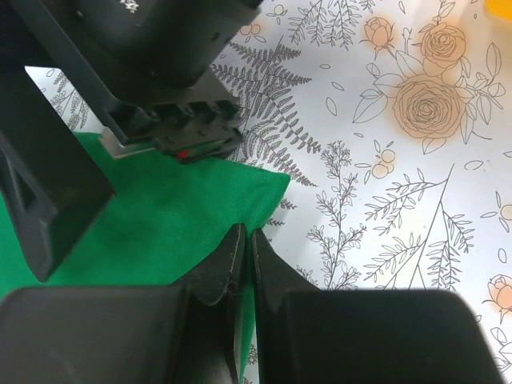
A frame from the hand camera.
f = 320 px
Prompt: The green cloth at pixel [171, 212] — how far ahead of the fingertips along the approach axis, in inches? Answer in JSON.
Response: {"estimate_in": 1.1}

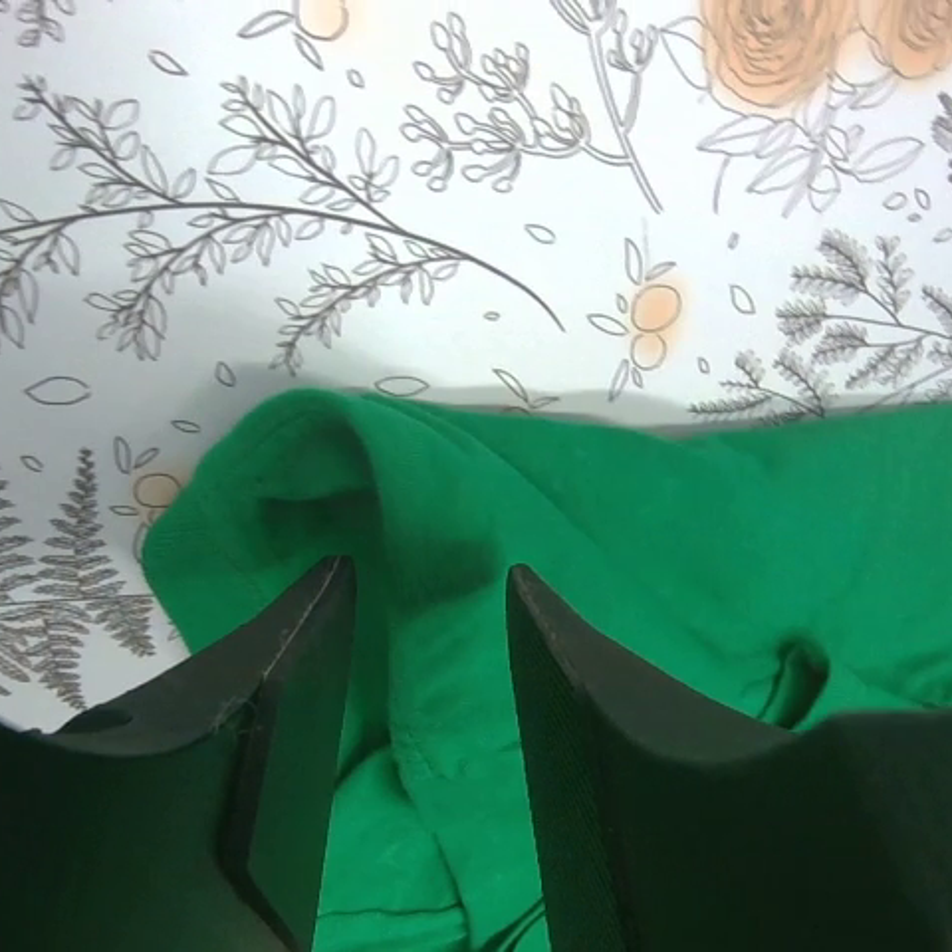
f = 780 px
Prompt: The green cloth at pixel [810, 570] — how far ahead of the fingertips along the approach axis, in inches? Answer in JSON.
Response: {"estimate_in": 1.4}

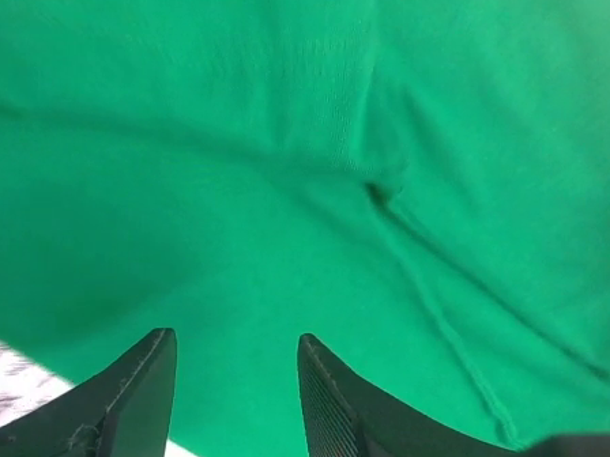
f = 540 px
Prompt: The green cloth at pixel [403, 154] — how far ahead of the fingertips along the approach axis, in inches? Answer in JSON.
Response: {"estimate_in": 3.0}

